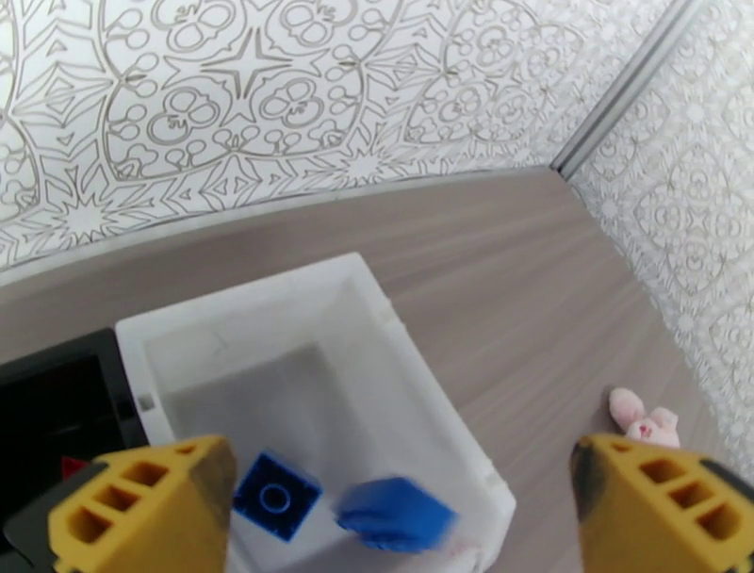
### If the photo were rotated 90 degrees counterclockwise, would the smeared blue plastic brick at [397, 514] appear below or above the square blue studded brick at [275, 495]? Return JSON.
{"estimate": "above"}

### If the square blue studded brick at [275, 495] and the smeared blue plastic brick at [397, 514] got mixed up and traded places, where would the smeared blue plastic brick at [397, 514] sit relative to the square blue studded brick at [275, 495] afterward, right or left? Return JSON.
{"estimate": "left"}

